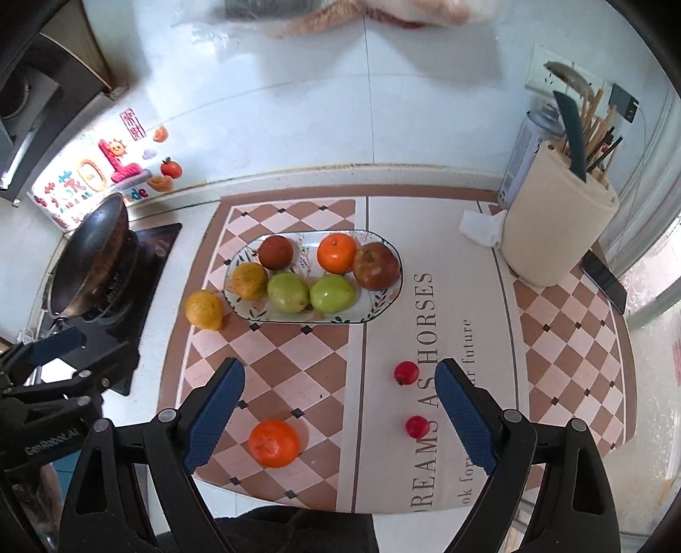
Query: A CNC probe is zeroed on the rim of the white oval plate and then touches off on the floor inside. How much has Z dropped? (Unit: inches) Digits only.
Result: 0.8
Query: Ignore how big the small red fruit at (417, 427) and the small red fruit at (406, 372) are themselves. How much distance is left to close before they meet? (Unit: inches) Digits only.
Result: 1.7
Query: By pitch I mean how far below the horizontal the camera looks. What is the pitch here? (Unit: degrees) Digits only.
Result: 59
